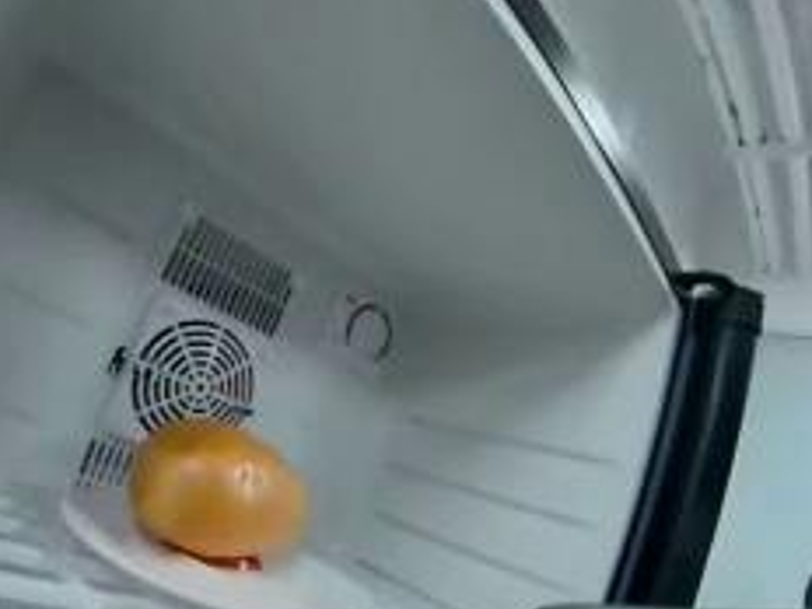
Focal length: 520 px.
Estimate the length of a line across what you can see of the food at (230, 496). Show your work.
Physical span ~ 8.1 cm
Edges: (133, 464), (302, 520)
Apparent span = sqrt((302 - 133)**2 + (520 - 464)**2) = 178 px
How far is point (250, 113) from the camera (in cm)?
25.7
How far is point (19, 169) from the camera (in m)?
0.239
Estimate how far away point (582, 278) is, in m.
0.311
